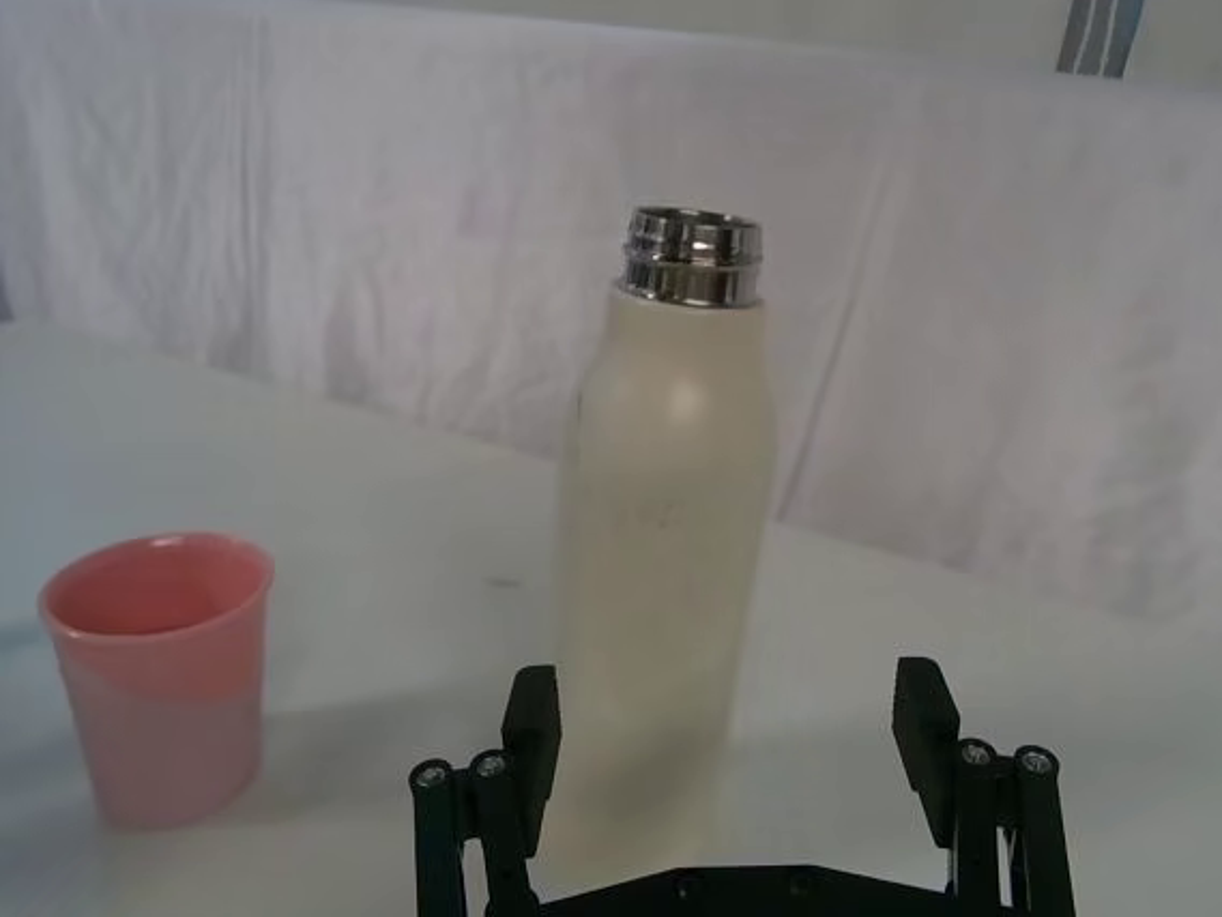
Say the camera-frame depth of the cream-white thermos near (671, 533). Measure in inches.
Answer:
Roughly 9.3 inches
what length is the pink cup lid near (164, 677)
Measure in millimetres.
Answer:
Roughly 100 millimetres
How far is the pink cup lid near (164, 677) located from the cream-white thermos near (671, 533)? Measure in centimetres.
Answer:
Roughly 17.0 centimetres
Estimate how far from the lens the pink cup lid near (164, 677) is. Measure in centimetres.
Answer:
Roughly 26.4 centimetres
